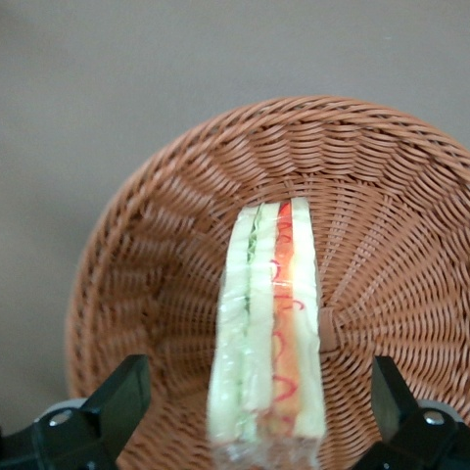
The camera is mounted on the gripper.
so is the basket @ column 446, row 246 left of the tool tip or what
no
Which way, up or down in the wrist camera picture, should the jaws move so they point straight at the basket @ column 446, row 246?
up
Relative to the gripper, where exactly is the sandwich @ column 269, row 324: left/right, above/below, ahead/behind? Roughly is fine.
right: 2 millimeters, then up: 10 millimeters, then forward: 18 millimeters
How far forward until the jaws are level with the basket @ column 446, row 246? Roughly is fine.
109 millimeters
